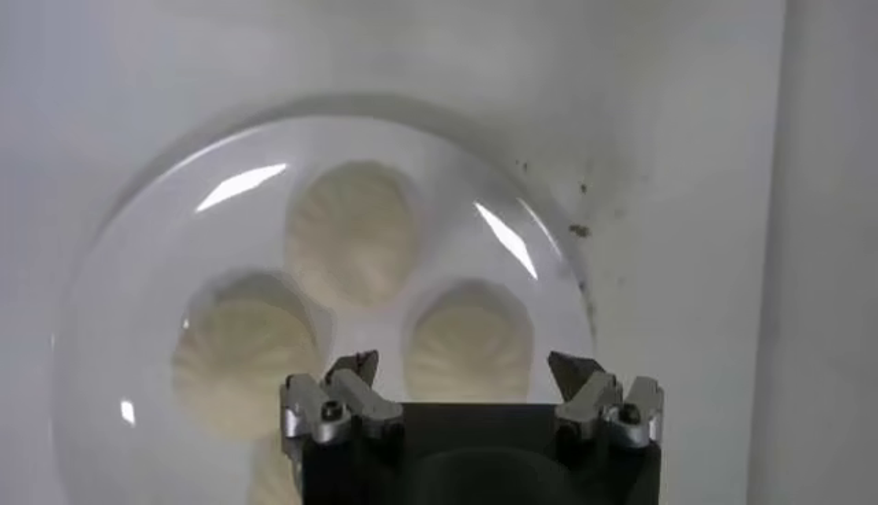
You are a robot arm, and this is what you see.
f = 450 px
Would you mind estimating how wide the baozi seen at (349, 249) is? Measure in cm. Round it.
Approx. 8 cm.
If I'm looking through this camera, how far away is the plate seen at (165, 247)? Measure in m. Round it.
Approx. 0.26 m.
